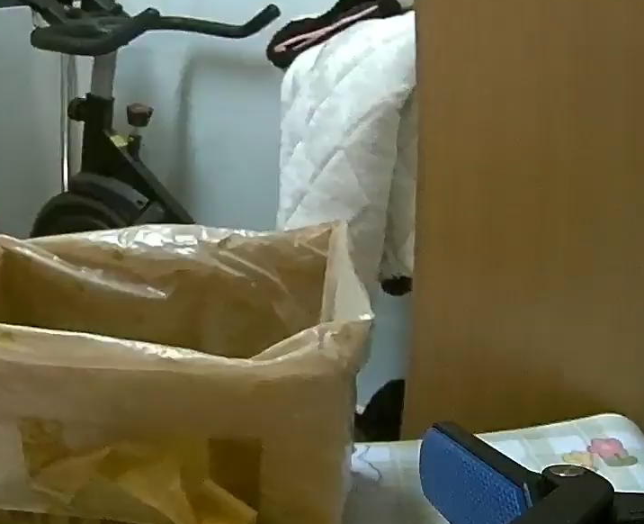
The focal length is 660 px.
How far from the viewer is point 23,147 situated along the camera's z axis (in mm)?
1609

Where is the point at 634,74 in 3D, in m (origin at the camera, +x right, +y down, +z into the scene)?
(0.321, -0.185, 0.610)

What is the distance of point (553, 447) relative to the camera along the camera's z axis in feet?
2.12

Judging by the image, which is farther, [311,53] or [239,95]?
[239,95]

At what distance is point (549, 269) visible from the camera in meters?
0.71

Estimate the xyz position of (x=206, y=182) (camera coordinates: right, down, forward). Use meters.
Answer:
(-0.283, -0.197, 1.642)

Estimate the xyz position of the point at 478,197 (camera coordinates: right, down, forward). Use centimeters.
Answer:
(17.2, -7.0, 72.3)

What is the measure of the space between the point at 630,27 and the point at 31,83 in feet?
4.71

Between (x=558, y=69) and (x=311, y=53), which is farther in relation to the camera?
(x=311, y=53)

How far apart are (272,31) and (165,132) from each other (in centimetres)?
39.0

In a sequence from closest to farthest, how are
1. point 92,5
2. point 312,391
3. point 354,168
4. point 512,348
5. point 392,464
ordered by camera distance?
point 312,391
point 392,464
point 512,348
point 354,168
point 92,5

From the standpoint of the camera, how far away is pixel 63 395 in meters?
0.35

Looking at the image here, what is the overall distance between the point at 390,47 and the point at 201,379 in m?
0.68

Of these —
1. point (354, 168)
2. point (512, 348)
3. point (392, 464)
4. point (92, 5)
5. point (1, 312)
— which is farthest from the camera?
point (92, 5)

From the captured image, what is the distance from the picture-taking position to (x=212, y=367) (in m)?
0.34

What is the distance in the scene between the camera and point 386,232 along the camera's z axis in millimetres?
979

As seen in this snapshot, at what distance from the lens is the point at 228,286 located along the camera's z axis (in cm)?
53.5

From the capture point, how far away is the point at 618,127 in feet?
2.08

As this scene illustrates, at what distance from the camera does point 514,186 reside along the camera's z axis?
702 mm

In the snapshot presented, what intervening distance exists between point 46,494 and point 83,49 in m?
0.93

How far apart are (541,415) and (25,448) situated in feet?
1.95

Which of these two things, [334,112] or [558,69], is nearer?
[558,69]

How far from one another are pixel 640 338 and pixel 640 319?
23 millimetres
